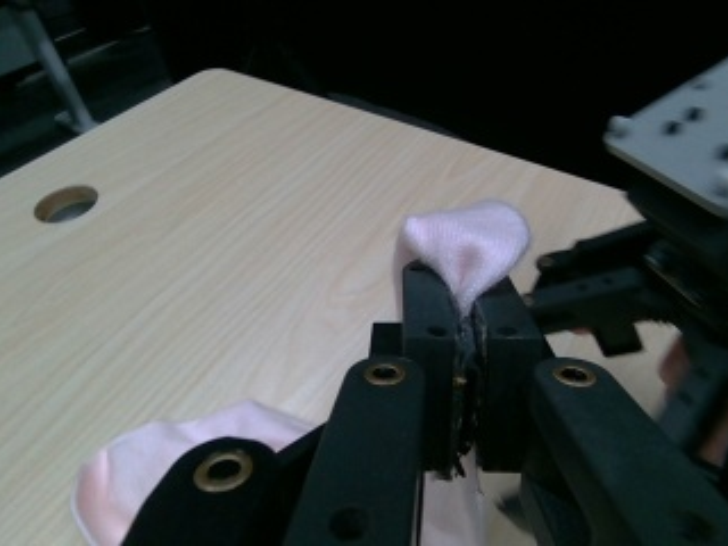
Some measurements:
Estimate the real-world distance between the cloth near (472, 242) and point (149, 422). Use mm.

roughly 252 millimetres

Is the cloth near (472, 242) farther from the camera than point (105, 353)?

no

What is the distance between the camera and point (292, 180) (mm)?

roughly 438 millimetres

